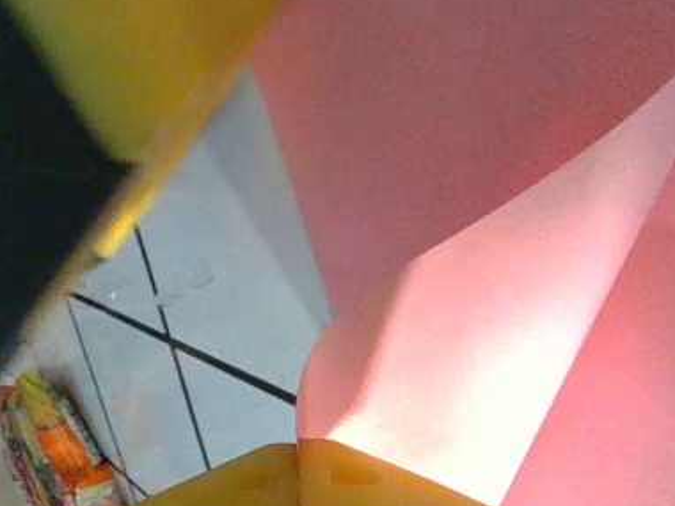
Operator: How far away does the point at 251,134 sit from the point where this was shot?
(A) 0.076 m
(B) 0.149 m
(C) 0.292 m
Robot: (B)
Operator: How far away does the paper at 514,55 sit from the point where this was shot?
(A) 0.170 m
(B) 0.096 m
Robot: (B)
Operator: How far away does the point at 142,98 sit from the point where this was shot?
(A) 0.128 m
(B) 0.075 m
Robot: (B)
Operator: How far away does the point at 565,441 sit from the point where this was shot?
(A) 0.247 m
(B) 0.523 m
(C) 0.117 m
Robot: (C)
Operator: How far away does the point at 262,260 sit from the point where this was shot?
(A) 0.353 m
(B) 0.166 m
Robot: (B)
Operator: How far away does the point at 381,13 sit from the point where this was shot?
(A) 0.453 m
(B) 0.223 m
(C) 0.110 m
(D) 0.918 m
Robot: (C)
